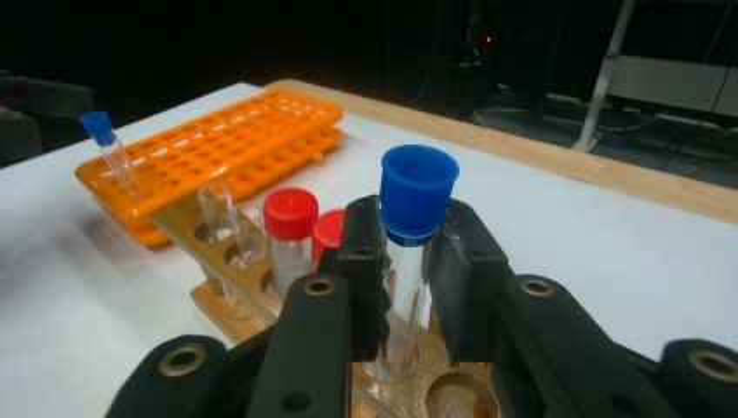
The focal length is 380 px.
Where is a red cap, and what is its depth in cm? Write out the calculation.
Position in the image: (291, 204)
Endpoints: (265, 214), (317, 214)
Apparent size = 317 - 265 = 52 px
Actual size: about 1.9 cm
Distance from the camera = focal length * actual size / apparent size = 380 * 1.9 / 52 = 13.9 cm
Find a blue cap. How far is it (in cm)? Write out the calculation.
Position in the image: (418, 168)
Endpoints: (415, 245), (421, 144)
Apparent size = sqrt((421 - 415)^2 + (245 - 144)^2) = 101 px
Actual size: about 2.1 cm
Distance from the camera = focal length * actual size / apparent size = 380 * 2.1 / 101 = 7.9 cm
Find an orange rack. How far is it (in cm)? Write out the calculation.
Position in the image: (249, 143)
Endpoints: (106, 210), (339, 119)
Apparent size = sqrt((339 - 106)^2 + (210 - 119)^2) = 250 px
Actual size: about 23.4 cm
Distance from the camera = focal length * actual size / apparent size = 380 * 23.4 / 250 = 35.6 cm
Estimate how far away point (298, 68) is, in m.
1.680
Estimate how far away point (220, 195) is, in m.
0.197
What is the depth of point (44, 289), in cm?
29.2
